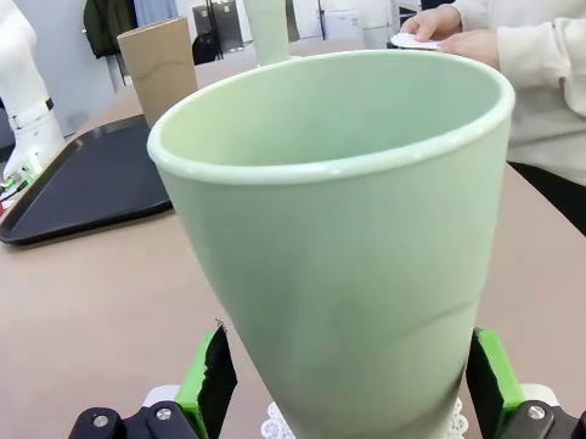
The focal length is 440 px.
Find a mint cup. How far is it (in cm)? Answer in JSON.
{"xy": [333, 181], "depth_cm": 6.8}
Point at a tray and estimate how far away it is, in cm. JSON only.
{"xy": [101, 183], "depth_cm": 47.4}
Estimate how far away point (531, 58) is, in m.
0.426
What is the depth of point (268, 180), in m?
0.068
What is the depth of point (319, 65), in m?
0.136
